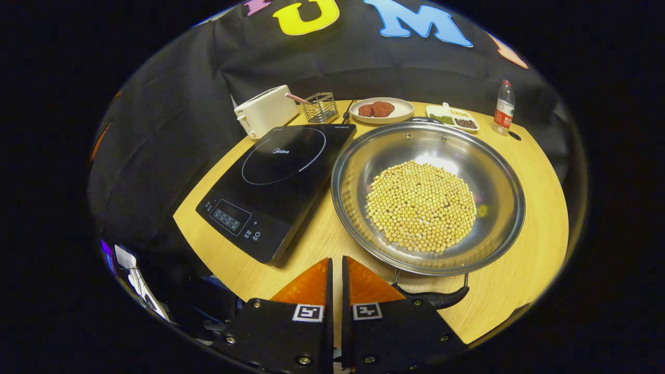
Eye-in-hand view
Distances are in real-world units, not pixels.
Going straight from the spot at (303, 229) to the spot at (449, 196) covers 0.25 meters.
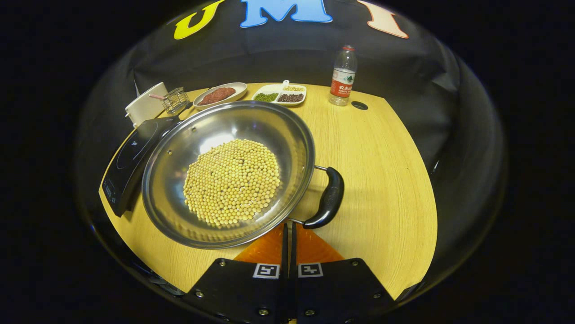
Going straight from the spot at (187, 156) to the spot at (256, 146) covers 0.15 meters.
